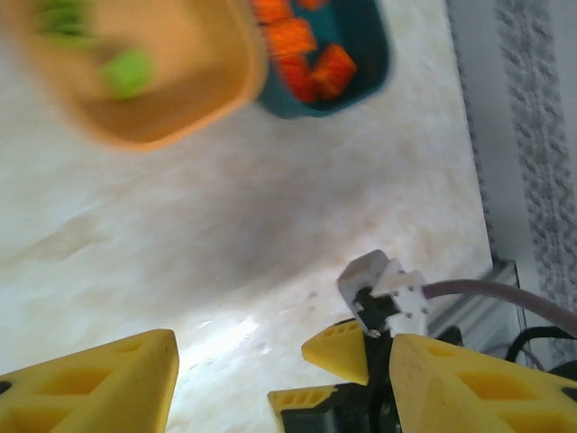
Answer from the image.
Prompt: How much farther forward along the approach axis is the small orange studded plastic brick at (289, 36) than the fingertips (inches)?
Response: 13in

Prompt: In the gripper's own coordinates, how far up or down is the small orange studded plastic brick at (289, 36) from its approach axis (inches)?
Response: up: 3in

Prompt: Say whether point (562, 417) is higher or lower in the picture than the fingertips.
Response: lower

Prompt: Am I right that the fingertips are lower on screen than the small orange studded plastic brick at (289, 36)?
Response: yes

